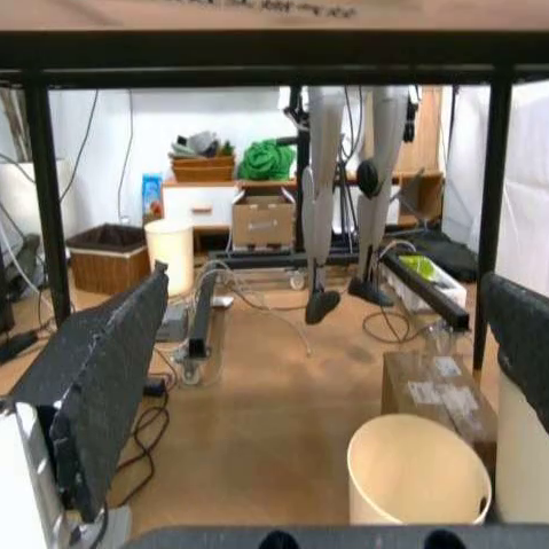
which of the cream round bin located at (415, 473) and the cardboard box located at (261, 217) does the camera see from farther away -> The cardboard box lies farther out.
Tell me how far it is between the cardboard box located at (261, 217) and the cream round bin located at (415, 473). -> They're about 61.5 in apart.
